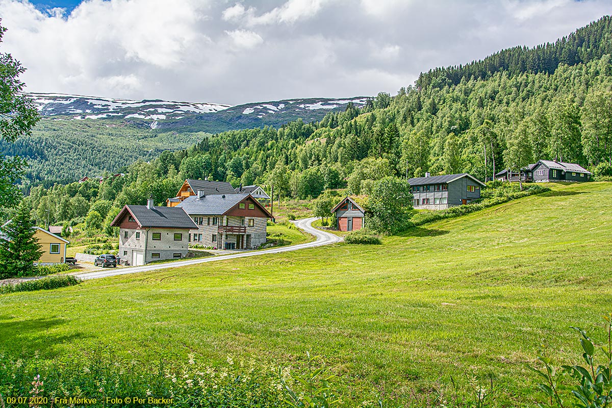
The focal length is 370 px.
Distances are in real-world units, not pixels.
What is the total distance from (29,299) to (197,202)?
43.7 meters

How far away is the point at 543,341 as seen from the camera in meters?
9.23

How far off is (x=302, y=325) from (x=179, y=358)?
4.03 m

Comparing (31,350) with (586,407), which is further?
(31,350)

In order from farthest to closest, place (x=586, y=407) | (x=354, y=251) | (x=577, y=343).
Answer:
(x=354, y=251)
(x=577, y=343)
(x=586, y=407)

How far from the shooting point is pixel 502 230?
46.0 metres

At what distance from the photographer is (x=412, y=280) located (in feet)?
70.1

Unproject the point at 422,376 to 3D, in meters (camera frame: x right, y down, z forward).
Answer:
(2.40, 3.54, 7.65)

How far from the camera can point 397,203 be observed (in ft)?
179

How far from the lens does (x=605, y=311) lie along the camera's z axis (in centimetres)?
1136

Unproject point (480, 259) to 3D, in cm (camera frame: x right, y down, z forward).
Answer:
(1234, 396, 2634)

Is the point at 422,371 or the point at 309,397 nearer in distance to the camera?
the point at 309,397

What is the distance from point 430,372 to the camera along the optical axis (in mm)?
7809

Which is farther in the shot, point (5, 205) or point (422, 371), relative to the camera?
point (5, 205)

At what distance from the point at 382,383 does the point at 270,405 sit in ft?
8.51

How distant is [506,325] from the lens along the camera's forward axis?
10859 mm

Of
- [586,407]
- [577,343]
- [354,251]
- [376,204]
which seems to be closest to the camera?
[586,407]

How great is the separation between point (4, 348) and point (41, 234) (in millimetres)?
48615

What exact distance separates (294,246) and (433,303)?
121ft

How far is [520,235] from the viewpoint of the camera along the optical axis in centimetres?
4134

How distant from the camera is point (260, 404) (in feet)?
19.3

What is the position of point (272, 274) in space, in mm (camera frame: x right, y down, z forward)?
(-2898, 6036, 31781)

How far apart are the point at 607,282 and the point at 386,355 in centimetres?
1322
